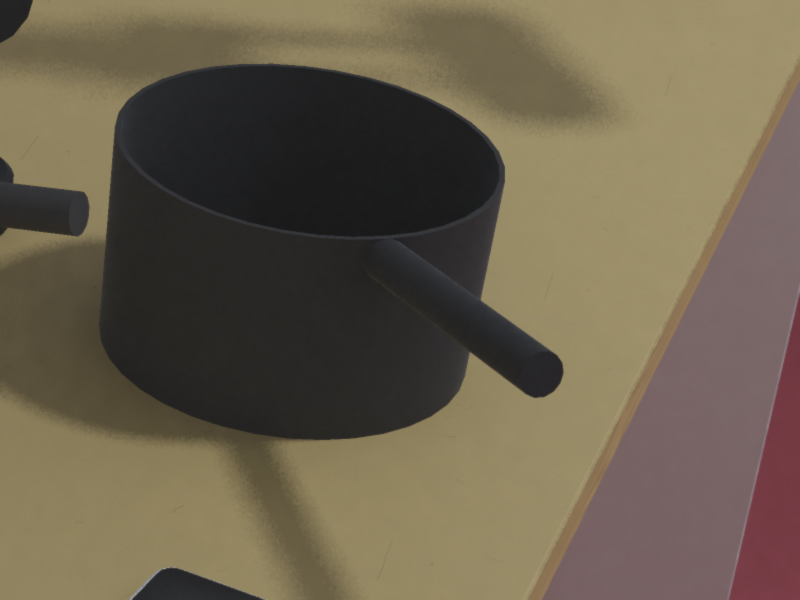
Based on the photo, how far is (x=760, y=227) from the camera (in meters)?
2.45

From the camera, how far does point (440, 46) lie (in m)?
1.99

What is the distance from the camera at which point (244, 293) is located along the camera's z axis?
1.49 m

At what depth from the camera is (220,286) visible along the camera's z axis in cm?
149.4

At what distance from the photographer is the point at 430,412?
5.135 feet

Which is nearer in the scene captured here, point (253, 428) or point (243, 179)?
point (253, 428)

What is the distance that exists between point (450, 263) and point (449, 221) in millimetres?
123

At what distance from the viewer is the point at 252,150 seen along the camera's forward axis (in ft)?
5.45

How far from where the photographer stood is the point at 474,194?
5.284ft

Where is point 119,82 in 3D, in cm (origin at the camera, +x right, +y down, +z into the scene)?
(-17.1, -13.3, 187.0)

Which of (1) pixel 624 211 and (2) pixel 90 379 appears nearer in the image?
(2) pixel 90 379

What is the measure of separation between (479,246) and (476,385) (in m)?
0.10

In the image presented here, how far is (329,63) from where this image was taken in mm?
1940

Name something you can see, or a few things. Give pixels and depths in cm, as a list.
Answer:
- pot (299, 296): 148.8 cm

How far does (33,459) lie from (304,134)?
27.8 cm

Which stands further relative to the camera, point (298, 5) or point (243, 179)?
point (298, 5)

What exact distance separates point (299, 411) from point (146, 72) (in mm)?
429

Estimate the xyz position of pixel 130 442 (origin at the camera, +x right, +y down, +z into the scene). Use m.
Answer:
(-0.132, 0.070, 1.504)
